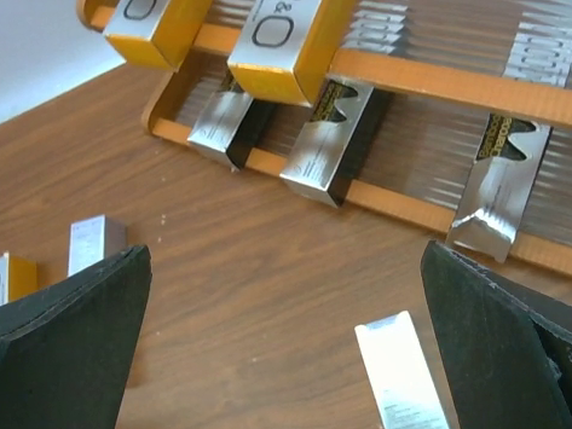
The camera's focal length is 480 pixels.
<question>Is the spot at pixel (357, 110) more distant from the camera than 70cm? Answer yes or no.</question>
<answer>no</answer>
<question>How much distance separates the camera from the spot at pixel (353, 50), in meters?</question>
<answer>0.321m</answer>
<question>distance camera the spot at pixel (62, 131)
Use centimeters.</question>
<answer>61.8cm</answer>
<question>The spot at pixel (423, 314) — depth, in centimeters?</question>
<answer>39.5cm</answer>
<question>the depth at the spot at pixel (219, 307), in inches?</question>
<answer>18.0in</answer>
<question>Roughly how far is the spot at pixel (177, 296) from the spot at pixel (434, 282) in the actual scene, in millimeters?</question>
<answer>377mm</answer>
